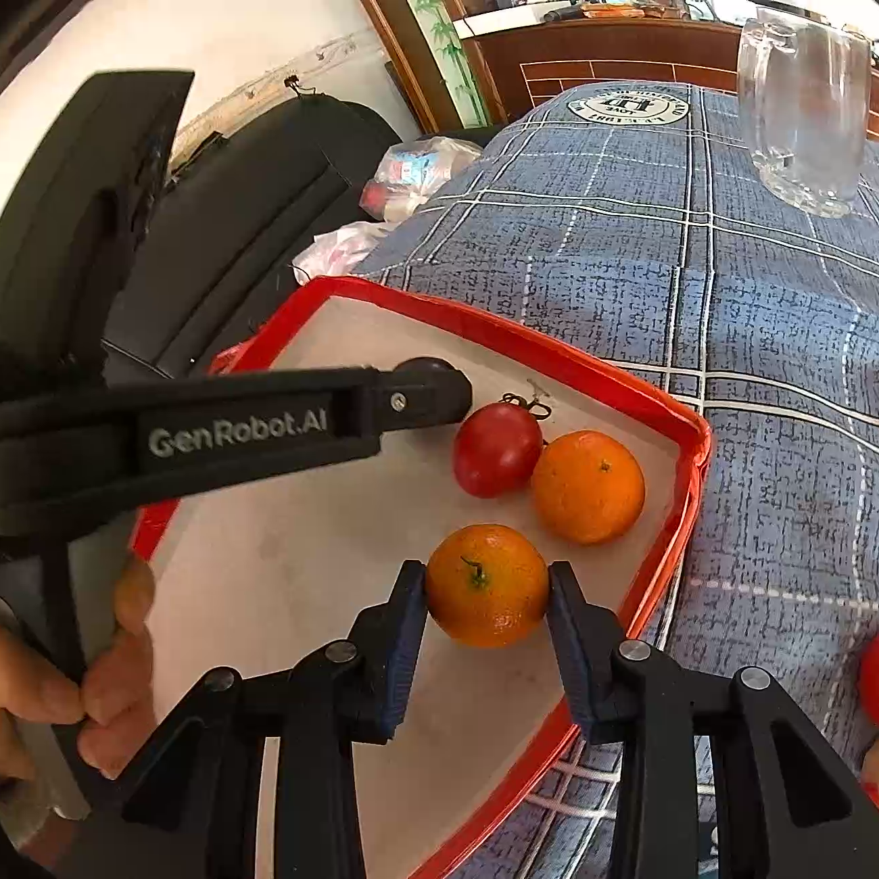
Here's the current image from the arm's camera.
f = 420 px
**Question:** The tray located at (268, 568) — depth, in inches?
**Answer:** 6.3 inches

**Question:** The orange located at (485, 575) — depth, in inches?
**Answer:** 4.1 inches

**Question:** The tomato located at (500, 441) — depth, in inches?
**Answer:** 5.2 inches

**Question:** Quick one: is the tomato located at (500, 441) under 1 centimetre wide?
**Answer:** No

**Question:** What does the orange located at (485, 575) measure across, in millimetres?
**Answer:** 33 millimetres

